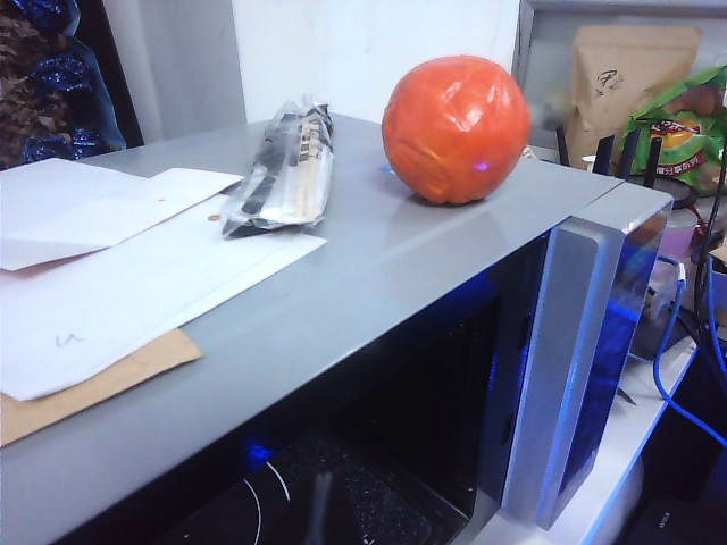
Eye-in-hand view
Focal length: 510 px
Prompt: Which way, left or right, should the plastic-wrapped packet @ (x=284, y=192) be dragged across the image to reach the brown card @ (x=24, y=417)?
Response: left

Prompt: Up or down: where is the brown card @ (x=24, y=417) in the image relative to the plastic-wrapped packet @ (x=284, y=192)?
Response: down

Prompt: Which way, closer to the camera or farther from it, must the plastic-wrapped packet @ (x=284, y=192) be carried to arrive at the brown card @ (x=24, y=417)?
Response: closer

